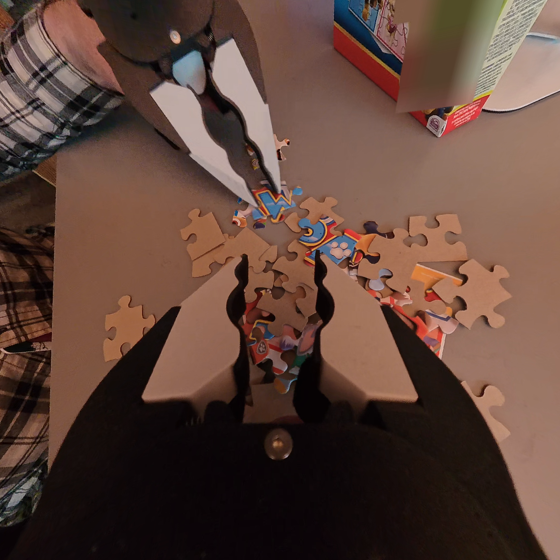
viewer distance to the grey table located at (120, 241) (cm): 23
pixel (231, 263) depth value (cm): 12
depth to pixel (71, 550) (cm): 4
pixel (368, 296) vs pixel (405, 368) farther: pixel (368, 296)
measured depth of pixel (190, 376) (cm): 7
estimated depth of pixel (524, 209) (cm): 17
